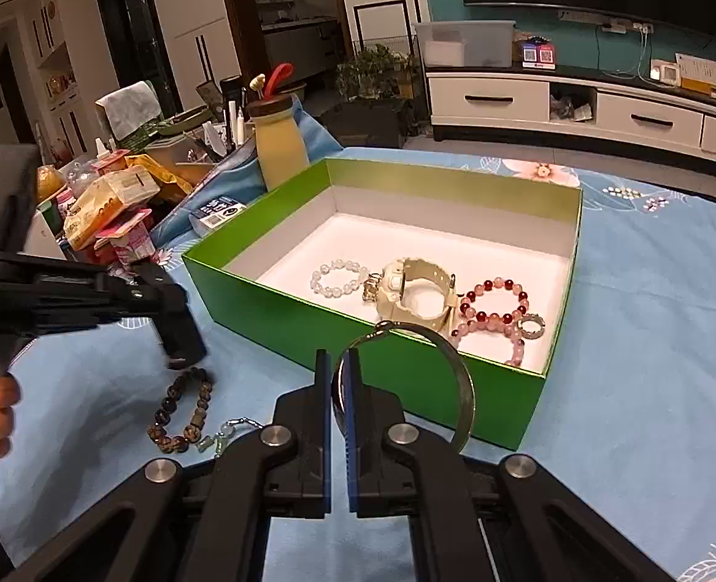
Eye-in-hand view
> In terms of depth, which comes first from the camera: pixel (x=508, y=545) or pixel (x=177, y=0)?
pixel (x=508, y=545)
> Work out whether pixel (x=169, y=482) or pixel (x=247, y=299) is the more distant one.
pixel (x=247, y=299)
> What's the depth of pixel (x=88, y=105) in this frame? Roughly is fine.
2621 millimetres
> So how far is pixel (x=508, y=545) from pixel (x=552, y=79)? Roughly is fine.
1836 millimetres
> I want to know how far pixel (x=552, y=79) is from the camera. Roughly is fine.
1345 millimetres
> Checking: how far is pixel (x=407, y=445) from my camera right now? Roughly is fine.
79 millimetres
